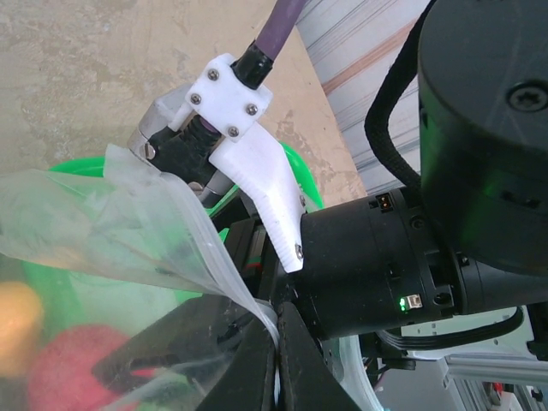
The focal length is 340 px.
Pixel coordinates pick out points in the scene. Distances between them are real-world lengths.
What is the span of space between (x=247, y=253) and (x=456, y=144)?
3.57 inches

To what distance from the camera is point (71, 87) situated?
41.2 centimetres

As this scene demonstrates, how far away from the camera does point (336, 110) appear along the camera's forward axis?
86.6 cm

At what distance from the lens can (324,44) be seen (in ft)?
2.770

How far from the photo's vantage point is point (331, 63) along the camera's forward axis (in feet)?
2.768

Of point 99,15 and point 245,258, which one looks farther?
point 99,15

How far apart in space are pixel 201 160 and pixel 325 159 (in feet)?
2.090

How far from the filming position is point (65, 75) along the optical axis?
41.0cm

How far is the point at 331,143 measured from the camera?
76.1 centimetres

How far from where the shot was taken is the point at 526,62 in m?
0.060

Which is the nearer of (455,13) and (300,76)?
(455,13)

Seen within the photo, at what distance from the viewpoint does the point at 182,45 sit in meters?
0.551

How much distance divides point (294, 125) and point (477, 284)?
60.5 cm

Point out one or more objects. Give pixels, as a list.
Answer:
- zip-top bag [94, 231]

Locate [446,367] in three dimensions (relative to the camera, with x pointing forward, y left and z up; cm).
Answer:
(78.2, -41.7, -38.9)

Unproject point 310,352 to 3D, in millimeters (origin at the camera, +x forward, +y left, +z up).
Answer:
(68, -8, -30)

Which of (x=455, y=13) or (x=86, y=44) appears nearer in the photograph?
(x=455, y=13)

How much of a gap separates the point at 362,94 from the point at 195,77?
439 millimetres
